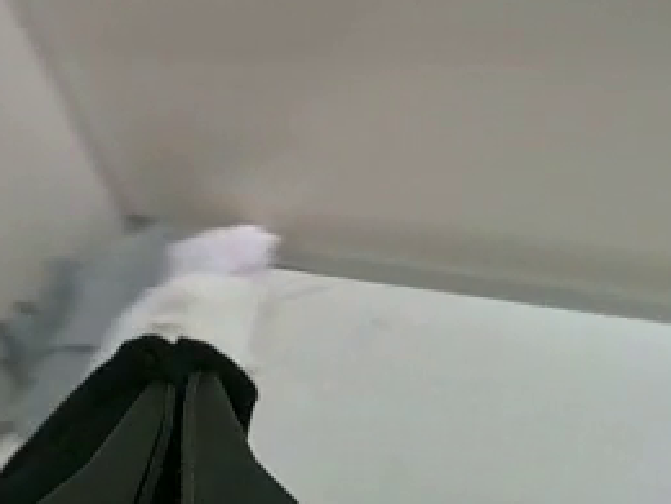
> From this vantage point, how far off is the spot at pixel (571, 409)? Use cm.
76.4
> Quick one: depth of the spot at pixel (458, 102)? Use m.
0.789
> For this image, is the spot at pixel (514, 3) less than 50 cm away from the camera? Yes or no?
No.
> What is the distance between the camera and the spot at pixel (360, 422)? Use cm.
81.0
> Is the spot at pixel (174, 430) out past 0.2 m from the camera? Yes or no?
No.
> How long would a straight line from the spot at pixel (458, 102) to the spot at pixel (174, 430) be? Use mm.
691
